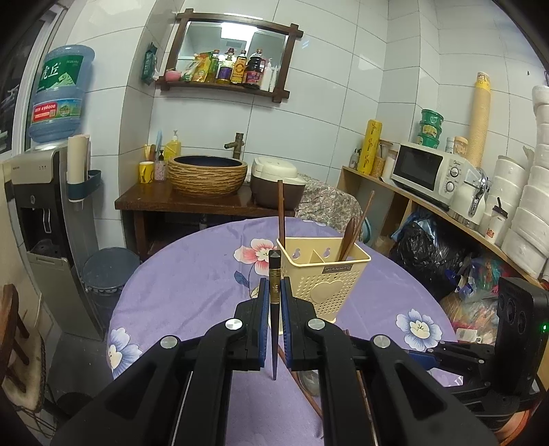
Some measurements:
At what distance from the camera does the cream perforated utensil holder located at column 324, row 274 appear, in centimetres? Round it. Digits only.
28
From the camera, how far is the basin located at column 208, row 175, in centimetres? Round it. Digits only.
78
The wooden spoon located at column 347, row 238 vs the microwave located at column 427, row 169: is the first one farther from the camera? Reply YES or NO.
NO.
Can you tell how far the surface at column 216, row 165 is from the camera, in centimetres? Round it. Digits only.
108
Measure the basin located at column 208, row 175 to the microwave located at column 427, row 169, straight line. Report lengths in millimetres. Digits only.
1029
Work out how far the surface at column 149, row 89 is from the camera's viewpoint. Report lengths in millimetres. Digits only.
775
